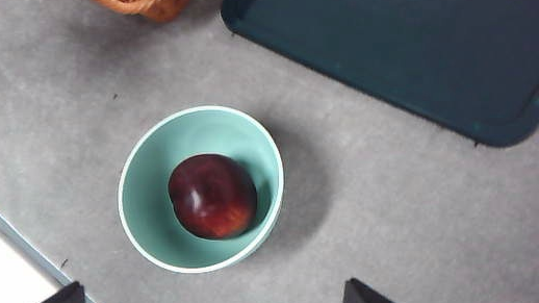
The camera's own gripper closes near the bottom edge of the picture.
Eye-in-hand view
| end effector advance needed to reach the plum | 18 centimeters |
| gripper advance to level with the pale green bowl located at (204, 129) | 24 centimeters |
